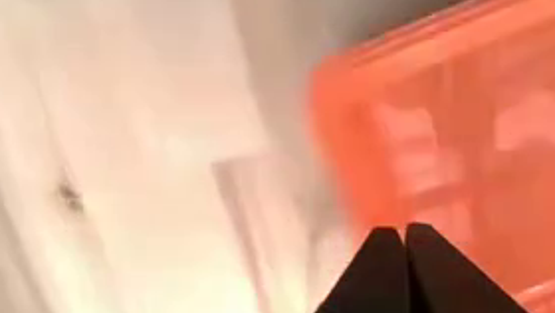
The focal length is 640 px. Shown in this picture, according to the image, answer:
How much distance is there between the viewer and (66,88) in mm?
224

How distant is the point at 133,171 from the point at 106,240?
30 millimetres

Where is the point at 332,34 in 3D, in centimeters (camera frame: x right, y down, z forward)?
(2.0, -4.3, 22.1)

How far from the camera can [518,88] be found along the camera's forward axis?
0.658 ft

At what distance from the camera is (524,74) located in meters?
0.20

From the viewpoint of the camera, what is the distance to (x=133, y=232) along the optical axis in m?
0.24

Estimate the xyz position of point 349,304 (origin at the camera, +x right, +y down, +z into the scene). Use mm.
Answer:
(9, 17, 74)

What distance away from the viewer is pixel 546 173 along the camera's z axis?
0.693 ft

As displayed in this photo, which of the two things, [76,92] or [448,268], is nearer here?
[448,268]

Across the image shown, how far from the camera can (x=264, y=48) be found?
0.22 m

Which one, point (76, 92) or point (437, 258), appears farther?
point (76, 92)

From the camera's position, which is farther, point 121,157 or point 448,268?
point 121,157

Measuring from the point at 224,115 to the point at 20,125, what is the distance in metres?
0.07

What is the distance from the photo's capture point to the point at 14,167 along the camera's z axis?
0.23 m

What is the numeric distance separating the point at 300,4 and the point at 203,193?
0.08 metres

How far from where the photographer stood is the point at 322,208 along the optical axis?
244 millimetres

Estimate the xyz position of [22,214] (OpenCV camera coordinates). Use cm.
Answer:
(-9.2, 2.1, 24.0)

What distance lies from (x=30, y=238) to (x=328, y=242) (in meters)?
0.11

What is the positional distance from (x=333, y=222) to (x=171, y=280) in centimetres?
6.7

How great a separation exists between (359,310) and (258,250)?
0.18 meters

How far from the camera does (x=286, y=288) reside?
256mm
